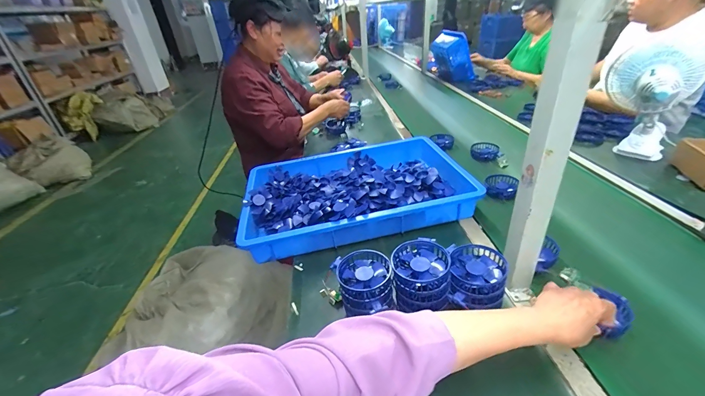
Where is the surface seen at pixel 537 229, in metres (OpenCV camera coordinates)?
(0.286, 0.049, 0.468)

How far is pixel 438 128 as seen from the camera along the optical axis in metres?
1.44

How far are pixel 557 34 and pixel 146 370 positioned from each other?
49.0 centimetres

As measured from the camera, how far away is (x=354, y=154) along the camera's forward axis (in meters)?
0.92

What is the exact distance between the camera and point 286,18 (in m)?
0.94

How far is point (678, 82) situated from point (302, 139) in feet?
3.59

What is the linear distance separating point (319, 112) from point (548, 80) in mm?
884

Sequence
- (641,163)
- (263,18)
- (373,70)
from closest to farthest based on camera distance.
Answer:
(641,163) → (263,18) → (373,70)

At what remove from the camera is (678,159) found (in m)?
0.77

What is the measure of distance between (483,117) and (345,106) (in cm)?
57.2

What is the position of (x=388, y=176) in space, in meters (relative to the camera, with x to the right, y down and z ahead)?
(0.085, -0.051, 0.717)

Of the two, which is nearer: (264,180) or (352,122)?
(264,180)

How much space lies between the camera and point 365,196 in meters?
0.68

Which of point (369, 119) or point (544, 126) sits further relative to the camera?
point (369, 119)

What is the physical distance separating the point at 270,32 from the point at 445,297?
1034 mm

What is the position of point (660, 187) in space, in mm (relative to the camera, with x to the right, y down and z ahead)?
(832, -28, 815)

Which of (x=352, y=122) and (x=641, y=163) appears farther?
(x=352, y=122)

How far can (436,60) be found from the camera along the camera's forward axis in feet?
6.30

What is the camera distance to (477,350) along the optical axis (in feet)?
1.23

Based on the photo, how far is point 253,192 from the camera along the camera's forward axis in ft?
2.55

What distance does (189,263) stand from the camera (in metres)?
1.18

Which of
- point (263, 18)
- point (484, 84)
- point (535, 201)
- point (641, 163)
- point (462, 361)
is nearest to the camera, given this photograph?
point (462, 361)

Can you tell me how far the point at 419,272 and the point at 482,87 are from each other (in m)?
1.33
